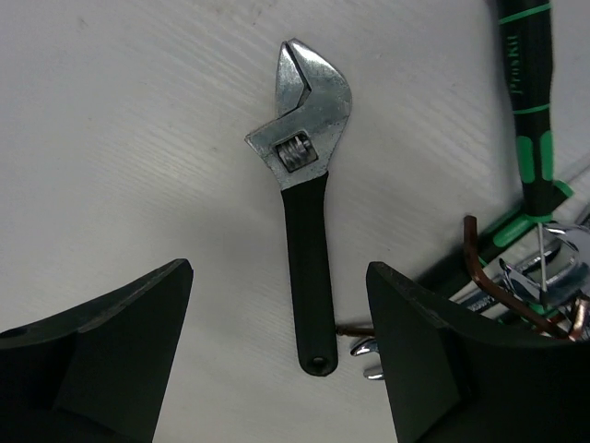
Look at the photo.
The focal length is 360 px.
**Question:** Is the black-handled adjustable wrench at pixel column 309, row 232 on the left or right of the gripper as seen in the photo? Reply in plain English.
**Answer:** Relative to my fingers, the black-handled adjustable wrench at pixel column 309, row 232 is on my right.

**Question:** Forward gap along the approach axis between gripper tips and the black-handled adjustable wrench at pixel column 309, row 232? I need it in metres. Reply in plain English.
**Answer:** Moving straight along its axis, the tool tip reaches the level of the black-handled adjustable wrench at pixel column 309, row 232 after 0.029 metres.

